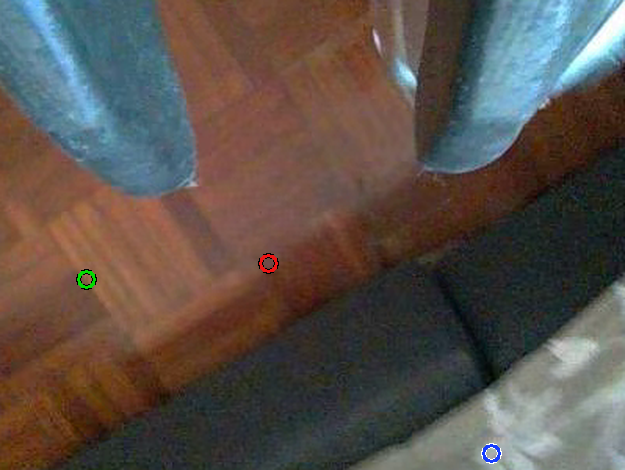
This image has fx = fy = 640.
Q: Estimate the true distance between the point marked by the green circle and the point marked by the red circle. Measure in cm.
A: 19.0 cm
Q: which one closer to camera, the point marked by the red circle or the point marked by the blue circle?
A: the point marked by the blue circle
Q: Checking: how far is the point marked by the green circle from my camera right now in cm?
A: 65.3 cm
